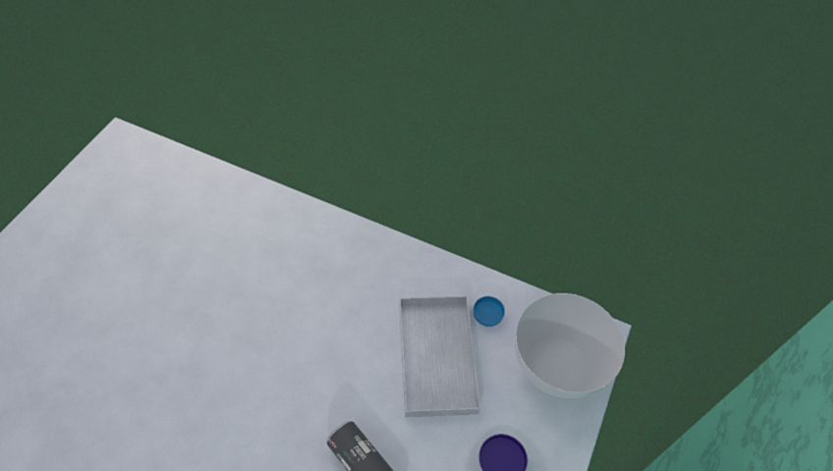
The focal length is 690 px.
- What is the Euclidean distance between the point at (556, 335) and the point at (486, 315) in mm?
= 126
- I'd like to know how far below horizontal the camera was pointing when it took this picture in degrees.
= 55
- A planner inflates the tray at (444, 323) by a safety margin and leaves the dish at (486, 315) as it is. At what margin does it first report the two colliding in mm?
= 9
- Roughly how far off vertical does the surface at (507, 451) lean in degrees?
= 90
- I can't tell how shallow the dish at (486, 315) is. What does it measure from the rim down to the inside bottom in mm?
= 14
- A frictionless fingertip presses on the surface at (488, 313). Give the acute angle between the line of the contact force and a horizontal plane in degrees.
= 90
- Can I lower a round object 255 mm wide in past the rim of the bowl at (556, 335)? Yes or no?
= No
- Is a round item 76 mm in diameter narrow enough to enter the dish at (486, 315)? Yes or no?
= No
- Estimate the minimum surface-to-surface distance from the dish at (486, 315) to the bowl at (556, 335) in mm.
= 50
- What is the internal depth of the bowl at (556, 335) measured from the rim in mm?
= 91
